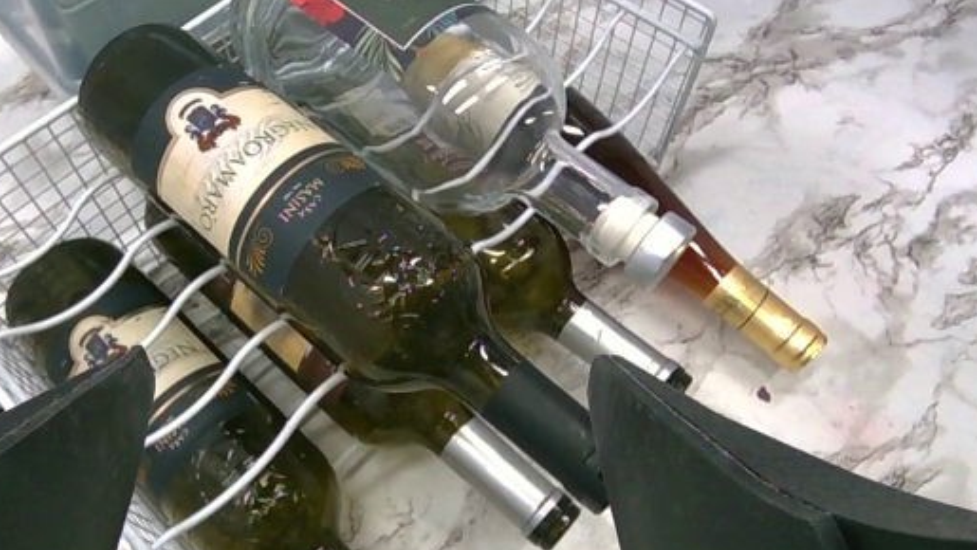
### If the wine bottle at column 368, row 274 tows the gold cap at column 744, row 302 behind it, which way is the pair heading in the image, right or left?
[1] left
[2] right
1

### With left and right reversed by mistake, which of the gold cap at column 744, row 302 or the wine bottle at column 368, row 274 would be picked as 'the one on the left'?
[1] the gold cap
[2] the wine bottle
1

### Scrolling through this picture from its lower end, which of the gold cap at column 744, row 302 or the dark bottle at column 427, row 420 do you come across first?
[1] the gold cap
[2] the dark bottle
2

